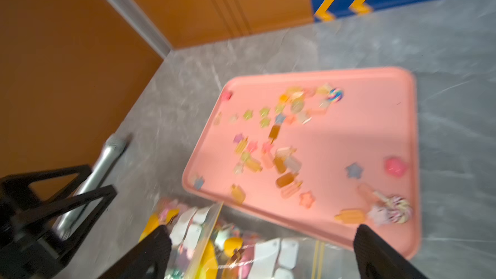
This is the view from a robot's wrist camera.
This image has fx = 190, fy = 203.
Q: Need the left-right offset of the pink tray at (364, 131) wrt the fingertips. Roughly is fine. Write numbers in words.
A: Sixteen centimetres right
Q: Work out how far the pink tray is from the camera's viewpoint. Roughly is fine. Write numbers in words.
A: Twenty-nine centimetres
